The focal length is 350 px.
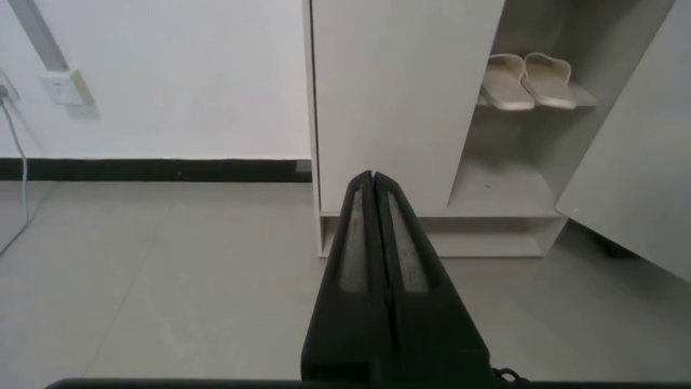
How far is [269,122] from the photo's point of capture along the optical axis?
840 mm

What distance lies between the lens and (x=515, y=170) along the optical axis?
783 millimetres

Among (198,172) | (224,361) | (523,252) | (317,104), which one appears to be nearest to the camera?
(317,104)

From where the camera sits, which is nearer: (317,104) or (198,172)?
(317,104)

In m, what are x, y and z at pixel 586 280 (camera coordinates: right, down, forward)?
(0.512, 0.172, 0.741)

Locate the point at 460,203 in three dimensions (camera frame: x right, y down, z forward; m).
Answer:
(0.232, 0.010, 0.703)

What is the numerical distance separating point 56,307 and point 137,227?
0.707 feet

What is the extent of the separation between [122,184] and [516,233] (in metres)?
0.99

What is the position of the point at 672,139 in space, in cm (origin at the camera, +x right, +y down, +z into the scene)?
(47.4, -8.4, 50.8)

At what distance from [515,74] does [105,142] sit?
926 millimetres

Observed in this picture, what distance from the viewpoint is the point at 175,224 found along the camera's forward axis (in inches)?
32.80

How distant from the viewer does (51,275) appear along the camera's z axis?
73.6 cm

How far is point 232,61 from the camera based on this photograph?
0.74m

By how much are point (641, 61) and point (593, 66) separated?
12.3 cm

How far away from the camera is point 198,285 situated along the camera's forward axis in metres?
0.71

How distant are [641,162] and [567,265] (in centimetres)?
29.7

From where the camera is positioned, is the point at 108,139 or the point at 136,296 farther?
the point at 108,139

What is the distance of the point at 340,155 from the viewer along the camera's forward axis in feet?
1.87

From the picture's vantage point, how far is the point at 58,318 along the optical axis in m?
0.67

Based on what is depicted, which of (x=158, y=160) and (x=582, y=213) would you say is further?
(x=158, y=160)

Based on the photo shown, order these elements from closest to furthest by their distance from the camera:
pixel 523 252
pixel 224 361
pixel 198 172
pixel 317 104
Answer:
pixel 317 104 → pixel 224 361 → pixel 523 252 → pixel 198 172

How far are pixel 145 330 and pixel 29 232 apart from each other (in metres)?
0.44

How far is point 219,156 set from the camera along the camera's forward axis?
898 mm
